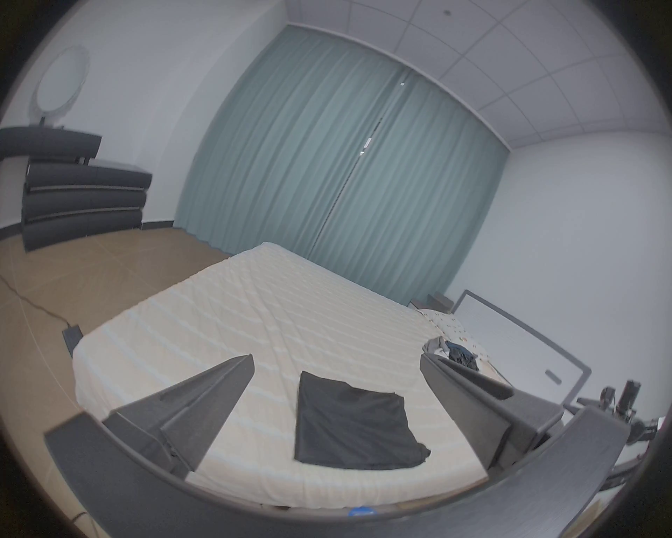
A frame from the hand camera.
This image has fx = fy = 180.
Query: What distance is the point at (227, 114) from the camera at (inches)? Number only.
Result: 55.0
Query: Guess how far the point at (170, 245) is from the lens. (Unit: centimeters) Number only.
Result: 132.2
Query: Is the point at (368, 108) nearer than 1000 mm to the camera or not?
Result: no
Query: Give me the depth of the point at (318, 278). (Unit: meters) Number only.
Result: 1.246
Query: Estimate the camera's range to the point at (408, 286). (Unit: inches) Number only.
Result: 79.5
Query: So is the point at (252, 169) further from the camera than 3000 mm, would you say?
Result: no
